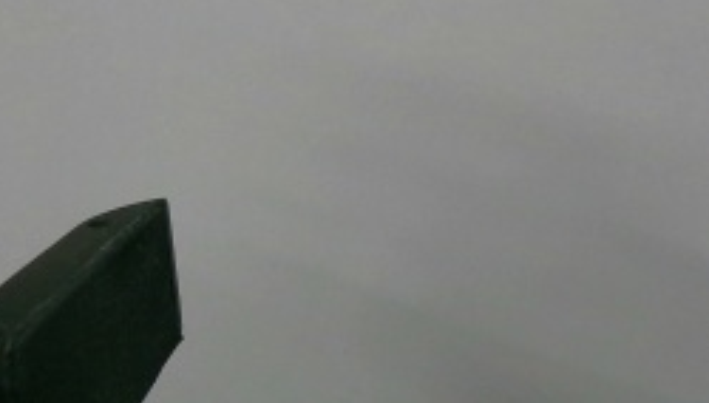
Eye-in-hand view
**Determine the distance from the point at column 395, row 58 to the spot at pixel column 707, row 376. Answer in meters.**
0.120m

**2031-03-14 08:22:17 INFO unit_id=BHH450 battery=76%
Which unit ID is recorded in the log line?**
The unit ID in the log line is BHH450.

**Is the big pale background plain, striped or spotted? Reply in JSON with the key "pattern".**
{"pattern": "plain"}

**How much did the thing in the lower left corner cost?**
Can't tell from a photo.

**I need the actual distance from the spot at pixel column 216, row 180 to the spot at pixel column 381, row 154, not the on-screen one. Answer in meters.**
0.044m

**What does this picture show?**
A dark, angular object pokes in at the lower left in front of a plain grey surface with faint, soft shadows.

